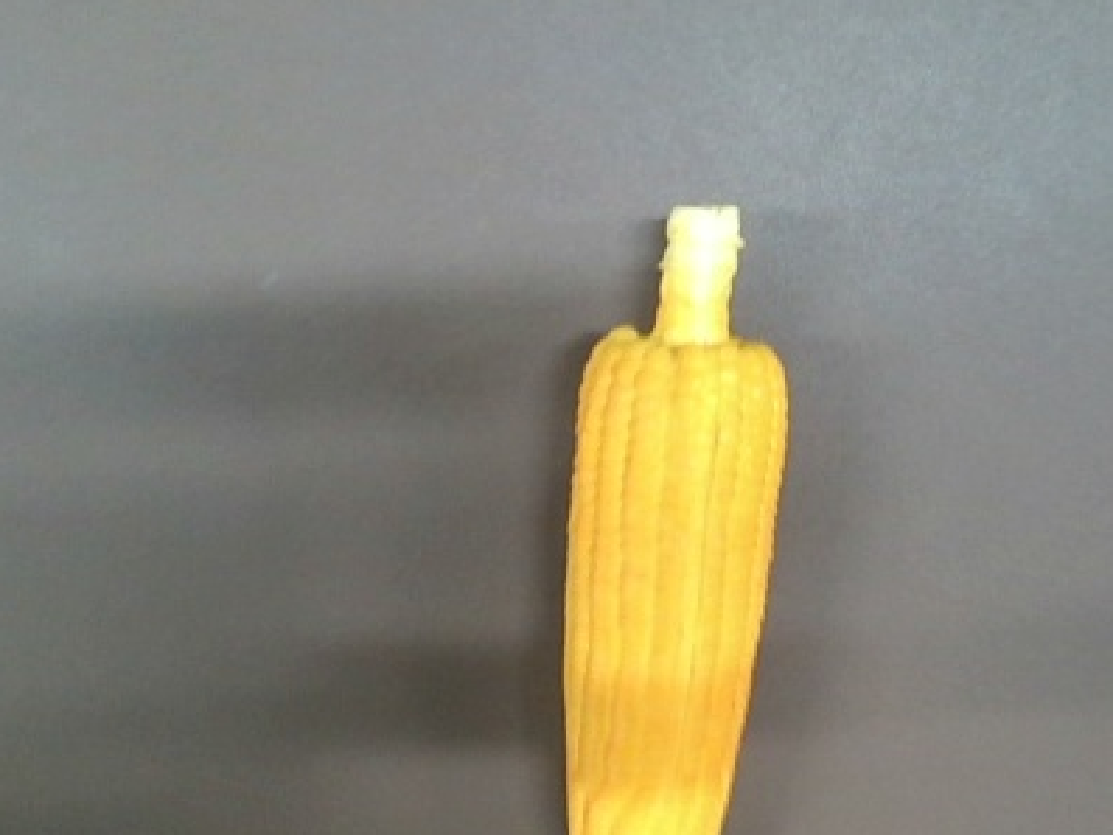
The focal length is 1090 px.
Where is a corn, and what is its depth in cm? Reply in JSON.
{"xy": [685, 402], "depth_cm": 24.8}
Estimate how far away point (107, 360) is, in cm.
27.9
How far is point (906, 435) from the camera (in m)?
0.285
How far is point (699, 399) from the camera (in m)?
0.248
